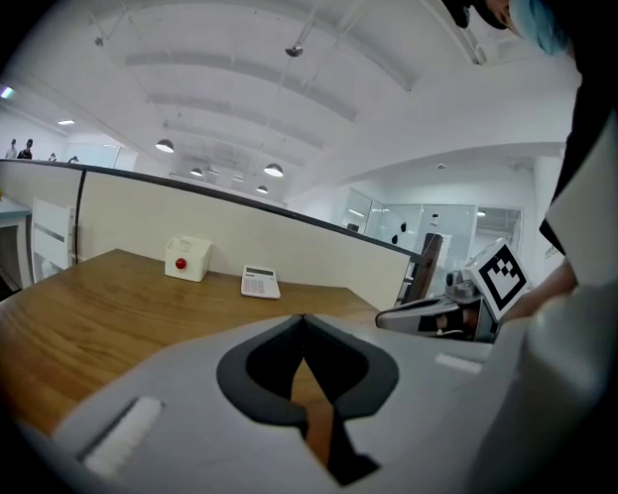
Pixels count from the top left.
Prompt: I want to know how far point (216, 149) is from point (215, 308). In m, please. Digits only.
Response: 5.30

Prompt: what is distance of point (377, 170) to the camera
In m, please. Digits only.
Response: 2.27

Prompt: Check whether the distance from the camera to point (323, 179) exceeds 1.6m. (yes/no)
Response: Yes

